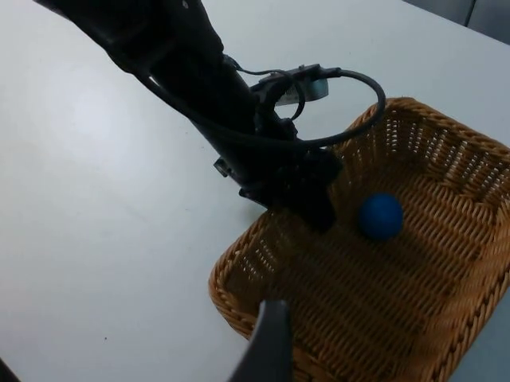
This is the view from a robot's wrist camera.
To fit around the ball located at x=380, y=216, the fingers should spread 4.0 centimetres.
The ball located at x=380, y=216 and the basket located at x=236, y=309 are 16.1 centimetres apart.
